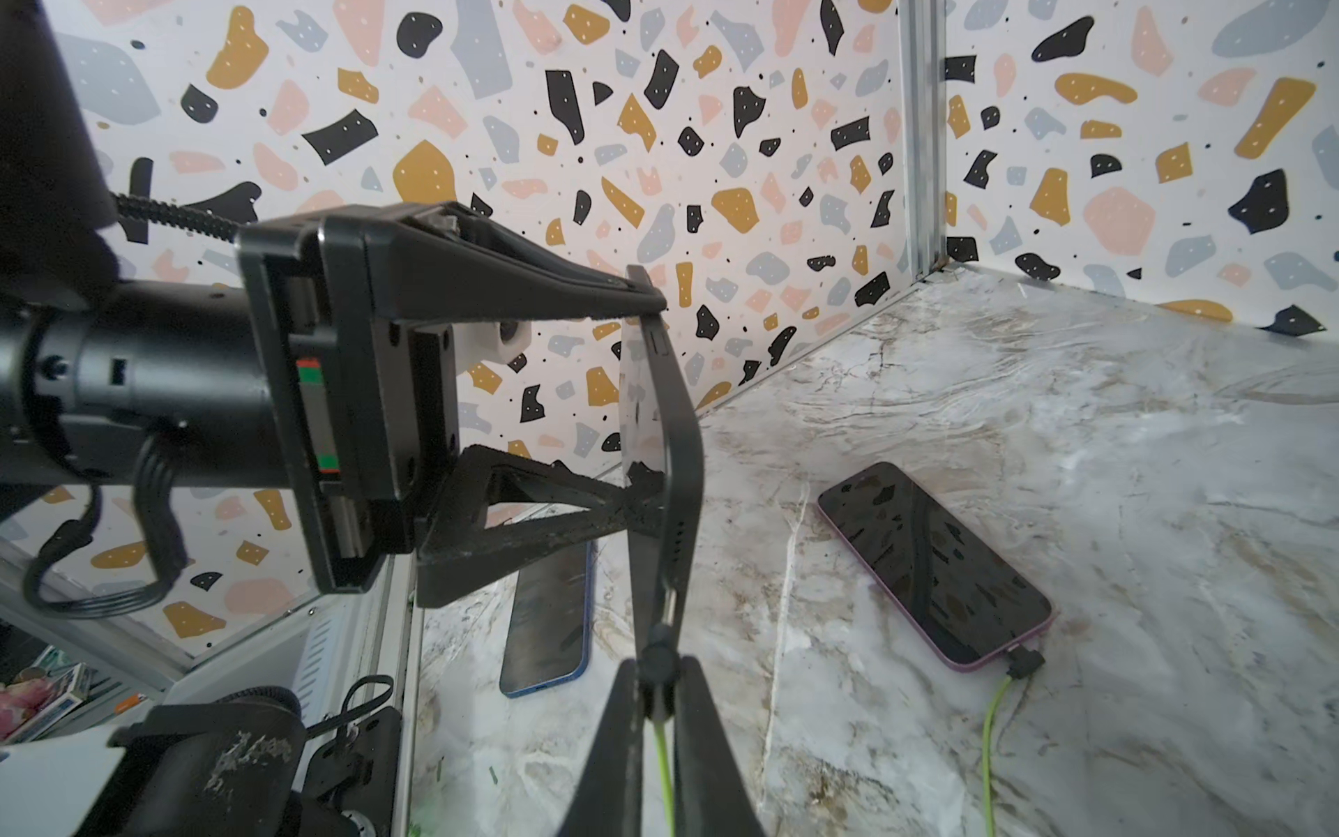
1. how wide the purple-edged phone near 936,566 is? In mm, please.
Roughly 71 mm
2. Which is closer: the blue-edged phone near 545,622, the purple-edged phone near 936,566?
The purple-edged phone
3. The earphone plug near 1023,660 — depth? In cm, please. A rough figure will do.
Roughly 26 cm
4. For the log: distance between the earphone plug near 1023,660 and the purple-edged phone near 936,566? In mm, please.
Roughly 64 mm
